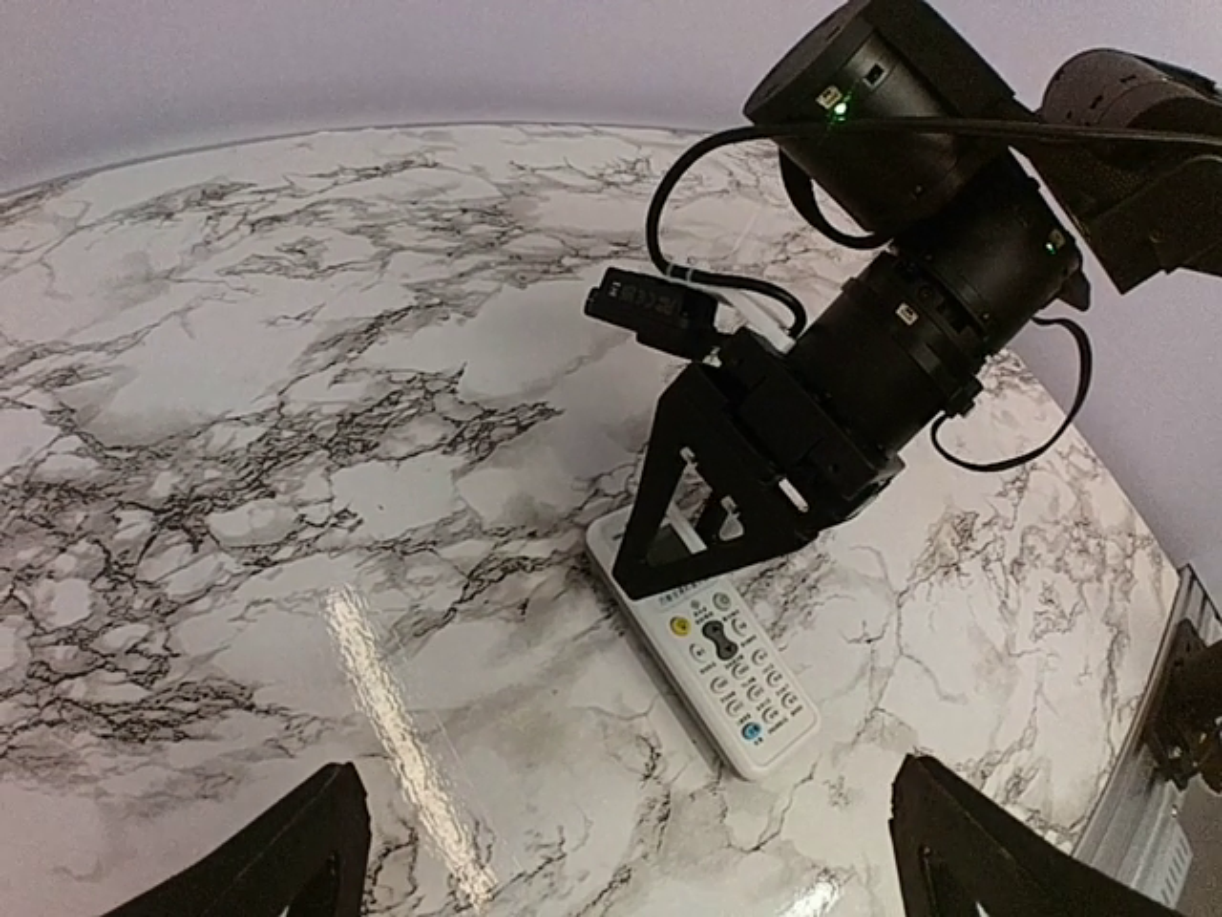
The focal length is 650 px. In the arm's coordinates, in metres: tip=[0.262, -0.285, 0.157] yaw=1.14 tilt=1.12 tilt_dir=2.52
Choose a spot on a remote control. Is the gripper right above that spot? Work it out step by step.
Remote control: at (701, 631)
Where the gripper would land: (486, 857)
Offset right in the image ≈ 0.078 m
Offset up in the image ≈ 0.093 m
Image right, in the arm's axes = (cos(yaw), sin(yaw)) = (cos(1.14), sin(1.14)) = (0.418, 0.909)
Image up, in the arm's axes = (-sin(yaw), cos(yaw)) = (-0.909, 0.418)
Move = offset right × image right + offset up × image up = 0.078 × (0.418, 0.909) + 0.093 × (-0.909, 0.418) = (-0.052, 0.110) m
New position = tip + move = (0.262, -0.285) + (-0.052, 0.110) = (0.210, -0.175) m
Length of the move = √((-0.052)² + 0.110²) = 0.122 m
Lined up (within 0.02 m)? 0.122 ≥ 0.02, so no
